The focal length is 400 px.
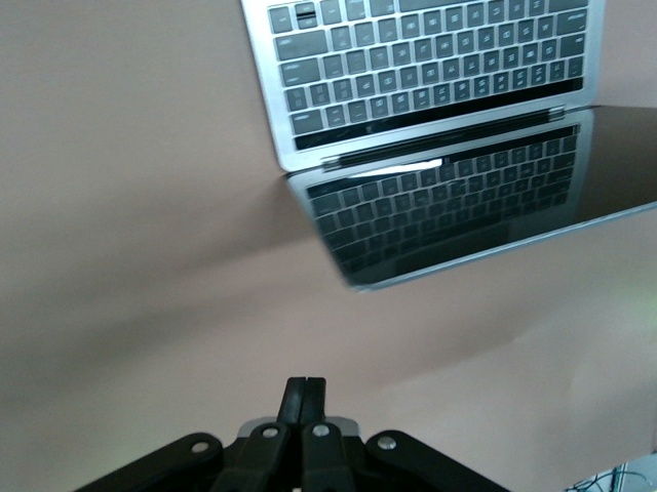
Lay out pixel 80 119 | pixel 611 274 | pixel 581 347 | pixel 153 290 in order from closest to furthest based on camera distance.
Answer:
pixel 80 119
pixel 153 290
pixel 611 274
pixel 581 347

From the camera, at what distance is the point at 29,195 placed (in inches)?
11.63

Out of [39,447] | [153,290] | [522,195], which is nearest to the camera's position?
[522,195]

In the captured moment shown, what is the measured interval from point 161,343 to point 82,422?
114 mm

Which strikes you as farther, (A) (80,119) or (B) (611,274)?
(B) (611,274)

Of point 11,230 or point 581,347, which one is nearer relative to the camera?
point 11,230

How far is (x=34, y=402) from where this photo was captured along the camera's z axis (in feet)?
1.18

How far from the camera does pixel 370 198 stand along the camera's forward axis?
23.8cm

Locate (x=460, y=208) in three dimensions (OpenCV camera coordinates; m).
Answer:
(0.066, -0.022, 0.204)

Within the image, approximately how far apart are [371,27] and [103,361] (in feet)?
1.20

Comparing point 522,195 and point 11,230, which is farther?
point 11,230

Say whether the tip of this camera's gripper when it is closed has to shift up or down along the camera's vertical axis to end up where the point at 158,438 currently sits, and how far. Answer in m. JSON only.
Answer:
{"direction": "down", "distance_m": 0.131}

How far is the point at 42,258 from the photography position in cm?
31.4

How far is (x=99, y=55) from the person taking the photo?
0.897 feet

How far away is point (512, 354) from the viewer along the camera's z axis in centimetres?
48.4

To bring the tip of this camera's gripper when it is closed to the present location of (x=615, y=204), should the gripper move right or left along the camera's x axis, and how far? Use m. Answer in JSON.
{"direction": "right", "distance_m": 0.140}

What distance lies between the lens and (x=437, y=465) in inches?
3.88

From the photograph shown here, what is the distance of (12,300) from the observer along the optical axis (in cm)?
32.1

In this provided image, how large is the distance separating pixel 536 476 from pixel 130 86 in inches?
28.27

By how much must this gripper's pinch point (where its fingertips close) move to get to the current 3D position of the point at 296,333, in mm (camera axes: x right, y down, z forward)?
(-25, 21, 233)

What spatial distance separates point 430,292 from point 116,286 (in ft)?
0.98

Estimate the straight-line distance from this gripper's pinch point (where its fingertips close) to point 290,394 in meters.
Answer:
0.02

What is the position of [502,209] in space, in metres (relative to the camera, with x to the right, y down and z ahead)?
(0.084, -0.020, 0.195)

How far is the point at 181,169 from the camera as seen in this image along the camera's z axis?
12.37 inches

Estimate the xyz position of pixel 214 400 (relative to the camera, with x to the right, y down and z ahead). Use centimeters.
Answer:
(-12.0, 15.3, 40.4)

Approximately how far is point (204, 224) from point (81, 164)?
0.327ft

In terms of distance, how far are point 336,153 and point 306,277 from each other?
0.12 metres
